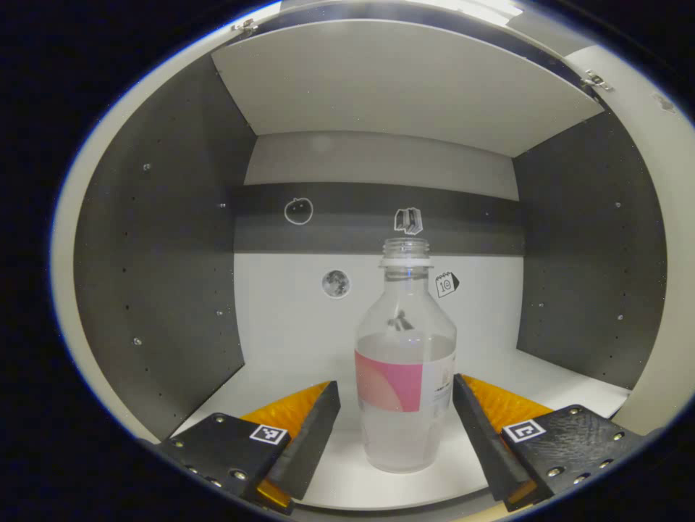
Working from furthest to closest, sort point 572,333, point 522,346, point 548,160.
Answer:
1. point 522,346
2. point 548,160
3. point 572,333

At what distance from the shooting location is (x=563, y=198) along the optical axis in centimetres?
23.0

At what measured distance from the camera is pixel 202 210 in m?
0.230

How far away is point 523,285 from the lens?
0.337 meters

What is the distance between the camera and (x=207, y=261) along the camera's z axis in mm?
250

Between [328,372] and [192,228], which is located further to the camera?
[328,372]

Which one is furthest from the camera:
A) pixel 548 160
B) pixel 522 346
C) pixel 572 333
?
pixel 522 346

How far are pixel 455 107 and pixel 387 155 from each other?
0.481ft

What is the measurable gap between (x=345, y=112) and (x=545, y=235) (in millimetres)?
402

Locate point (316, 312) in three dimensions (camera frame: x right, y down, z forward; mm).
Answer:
(-48, 86, 332)

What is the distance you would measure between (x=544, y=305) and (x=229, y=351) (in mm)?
504

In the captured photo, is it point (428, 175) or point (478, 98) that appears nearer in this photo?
point (478, 98)

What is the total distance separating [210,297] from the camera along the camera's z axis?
0.252 m

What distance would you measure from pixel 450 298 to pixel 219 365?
36.0cm

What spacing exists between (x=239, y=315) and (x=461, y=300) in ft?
1.170

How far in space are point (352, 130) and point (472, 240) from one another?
0.299 meters

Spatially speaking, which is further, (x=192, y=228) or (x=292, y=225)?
(x=292, y=225)

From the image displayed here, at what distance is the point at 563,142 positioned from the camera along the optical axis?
0.655ft

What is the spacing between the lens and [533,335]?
0.949 ft

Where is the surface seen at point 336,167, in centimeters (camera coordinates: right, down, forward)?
(-2.3, -16.8, 34.5)

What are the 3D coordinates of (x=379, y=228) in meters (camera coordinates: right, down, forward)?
(0.047, -0.055, 0.339)

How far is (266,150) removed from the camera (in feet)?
1.136

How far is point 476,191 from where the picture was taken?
344mm
